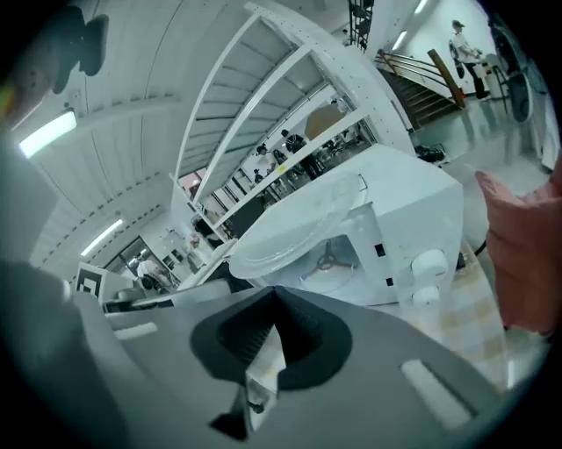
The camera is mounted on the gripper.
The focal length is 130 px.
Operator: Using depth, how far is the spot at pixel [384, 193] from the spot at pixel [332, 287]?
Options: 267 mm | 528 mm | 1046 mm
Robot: 267 mm
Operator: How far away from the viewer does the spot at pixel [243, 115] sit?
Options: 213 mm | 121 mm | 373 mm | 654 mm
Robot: 654 mm
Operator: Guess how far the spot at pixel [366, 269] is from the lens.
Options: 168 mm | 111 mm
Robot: 168 mm
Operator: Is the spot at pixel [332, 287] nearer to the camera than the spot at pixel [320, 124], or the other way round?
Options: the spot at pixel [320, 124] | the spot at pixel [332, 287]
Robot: the spot at pixel [332, 287]
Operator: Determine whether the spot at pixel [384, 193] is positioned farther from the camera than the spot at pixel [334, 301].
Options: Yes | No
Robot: Yes
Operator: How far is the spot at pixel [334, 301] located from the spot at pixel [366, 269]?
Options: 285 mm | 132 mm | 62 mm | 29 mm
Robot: 132 mm
